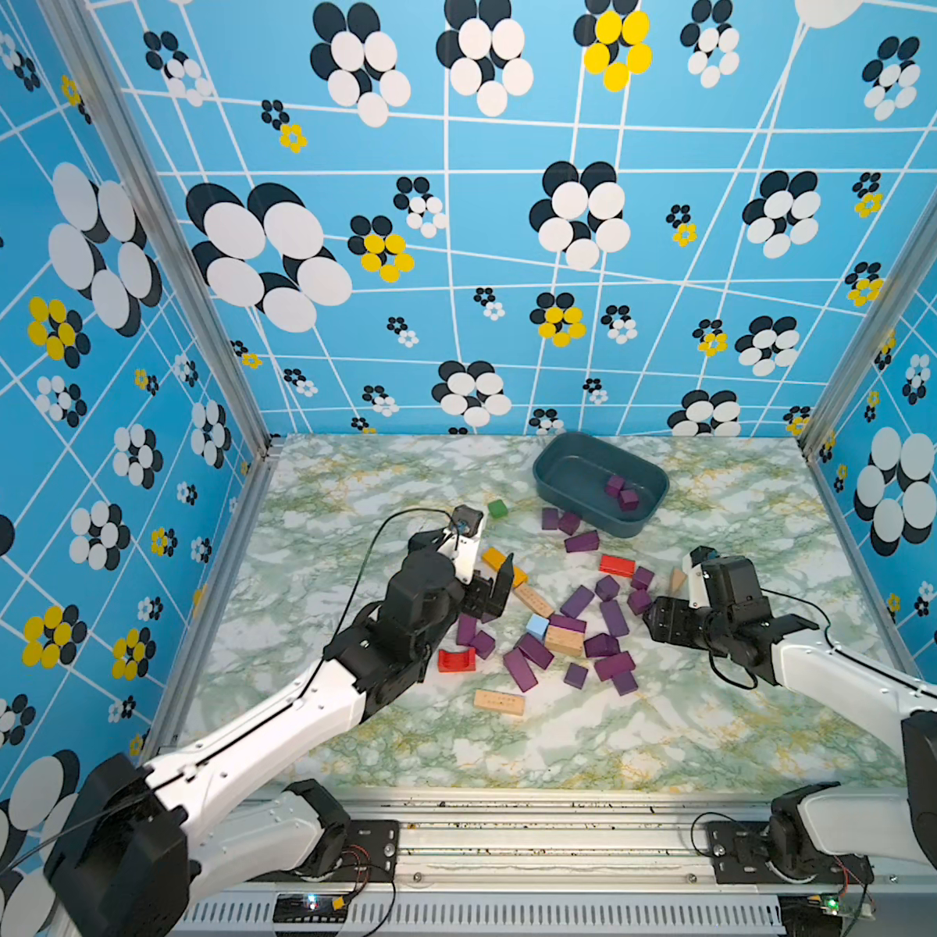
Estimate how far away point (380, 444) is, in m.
1.236
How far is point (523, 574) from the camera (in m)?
1.027
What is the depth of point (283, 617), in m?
0.975
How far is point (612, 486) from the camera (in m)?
1.121
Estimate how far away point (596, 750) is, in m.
0.836
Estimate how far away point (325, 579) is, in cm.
102.5
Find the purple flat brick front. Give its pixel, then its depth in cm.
(606, 667), 91.7 cm
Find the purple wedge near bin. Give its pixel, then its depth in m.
(589, 540), 1.071 m
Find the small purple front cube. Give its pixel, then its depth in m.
(575, 677), 0.899 m
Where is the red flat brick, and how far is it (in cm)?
(623, 567), 101.4 cm
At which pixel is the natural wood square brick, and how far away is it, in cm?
(558, 640), 91.8 cm
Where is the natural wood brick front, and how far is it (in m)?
(490, 700), 0.871 m
